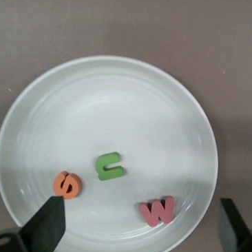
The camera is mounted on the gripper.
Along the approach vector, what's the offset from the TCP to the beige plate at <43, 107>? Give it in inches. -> 3.4 inches
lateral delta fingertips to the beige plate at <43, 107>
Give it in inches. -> 3.8 inches to the left
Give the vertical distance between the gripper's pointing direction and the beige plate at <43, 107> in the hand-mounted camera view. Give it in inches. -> 2.0 inches up
